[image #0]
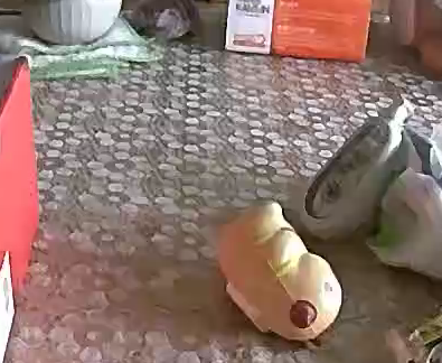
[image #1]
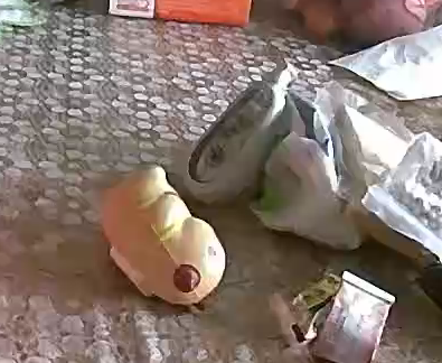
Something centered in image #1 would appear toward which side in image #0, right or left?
Right
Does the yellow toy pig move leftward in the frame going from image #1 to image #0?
No
